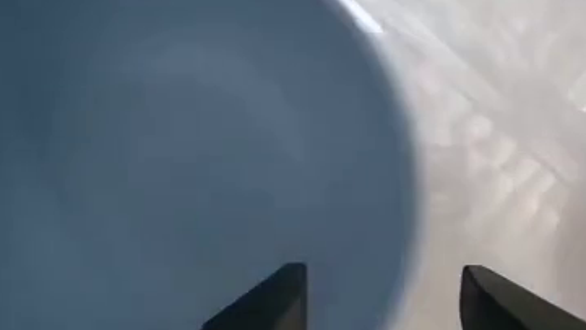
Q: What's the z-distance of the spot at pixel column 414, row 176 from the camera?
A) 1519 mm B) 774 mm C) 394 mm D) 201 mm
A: D
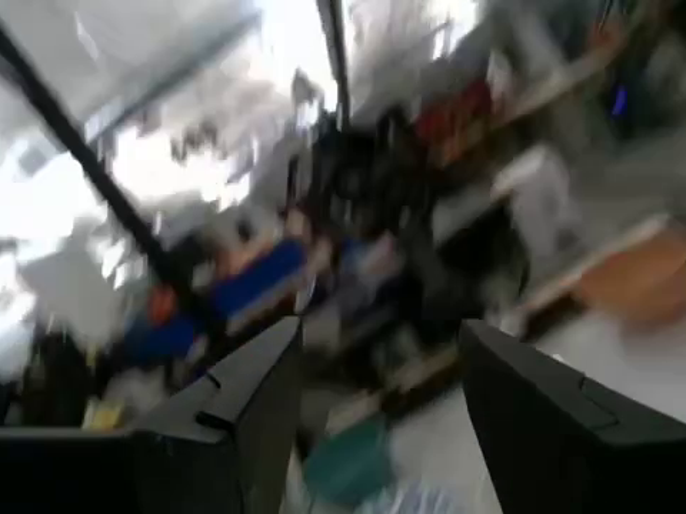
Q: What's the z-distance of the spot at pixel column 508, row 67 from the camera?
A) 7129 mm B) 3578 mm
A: B
